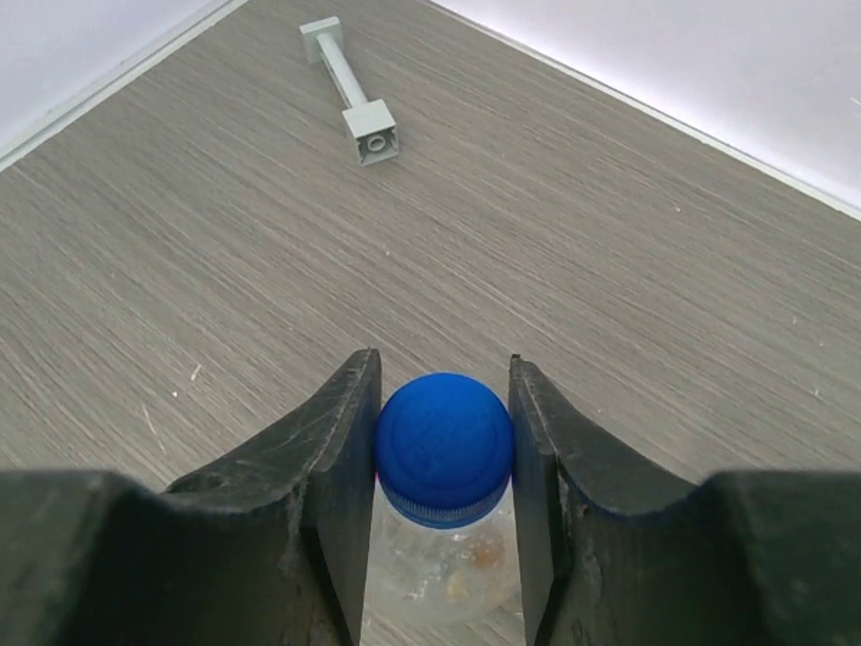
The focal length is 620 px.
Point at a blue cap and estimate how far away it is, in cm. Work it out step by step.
Location: (443, 430)
Opposite edges: (444, 373), (444, 527)
Size in the image = 527 − 373 = 154 px
Actual size ≈ 3.1 cm
Distance from the camera = focal length × actual size / size in the image = 620 × 3.1 / 154 = 12.5 cm
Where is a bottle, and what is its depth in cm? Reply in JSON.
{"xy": [443, 574], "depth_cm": 32.8}
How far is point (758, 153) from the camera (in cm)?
47.6
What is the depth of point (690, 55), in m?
0.461
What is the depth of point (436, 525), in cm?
12.7
